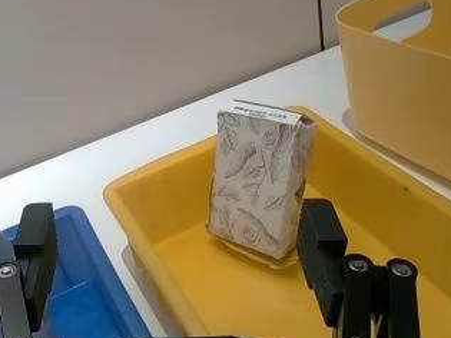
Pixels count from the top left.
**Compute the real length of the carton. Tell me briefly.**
Estimated 11.0 cm.

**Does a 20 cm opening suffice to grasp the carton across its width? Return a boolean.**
True

